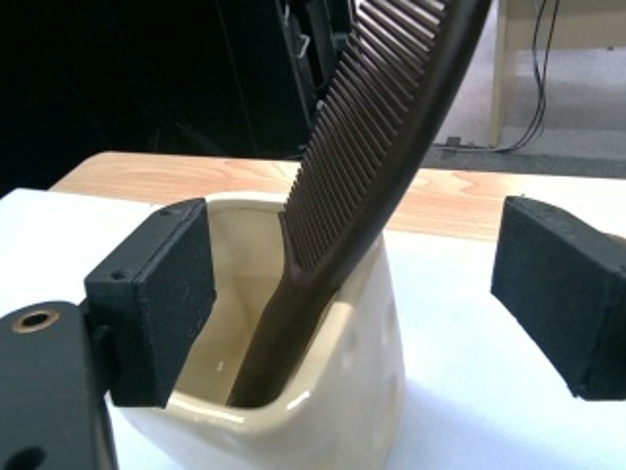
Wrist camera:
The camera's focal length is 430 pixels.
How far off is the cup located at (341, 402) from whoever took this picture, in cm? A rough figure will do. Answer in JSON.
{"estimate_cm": 12}
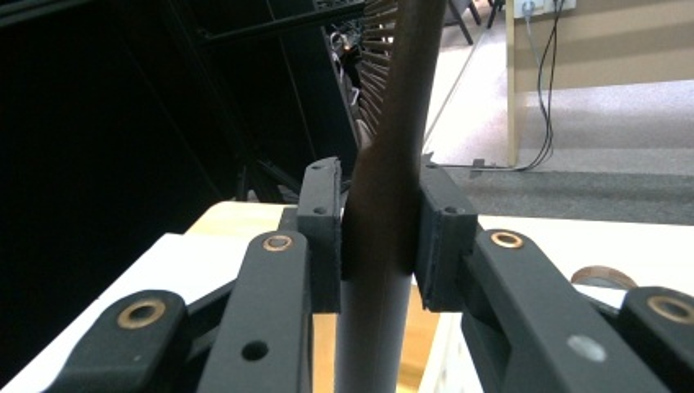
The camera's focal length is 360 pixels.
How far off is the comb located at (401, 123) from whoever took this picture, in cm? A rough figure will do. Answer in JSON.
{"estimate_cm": 8}
